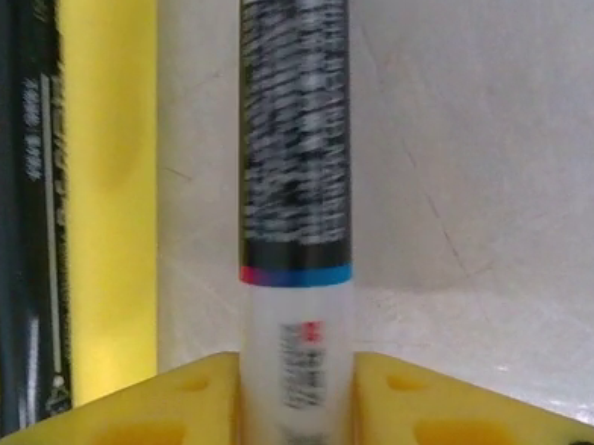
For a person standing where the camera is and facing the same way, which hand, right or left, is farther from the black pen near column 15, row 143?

Right

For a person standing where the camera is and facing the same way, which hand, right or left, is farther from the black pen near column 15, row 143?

Right

